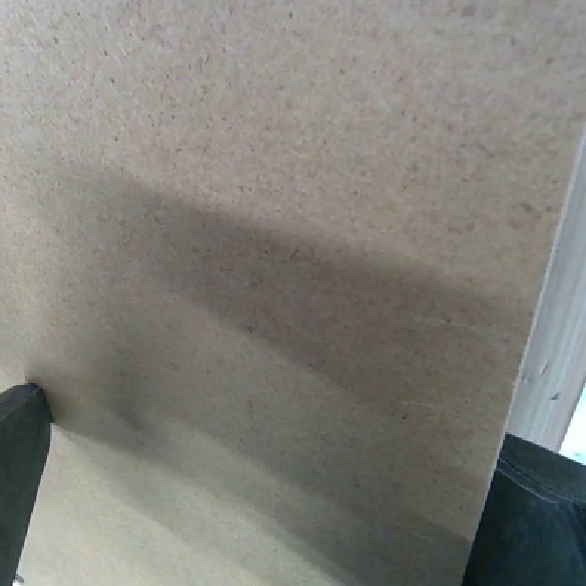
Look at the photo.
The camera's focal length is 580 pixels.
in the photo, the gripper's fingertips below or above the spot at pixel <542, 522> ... above
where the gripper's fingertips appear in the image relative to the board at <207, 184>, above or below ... below
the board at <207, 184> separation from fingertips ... 8 cm
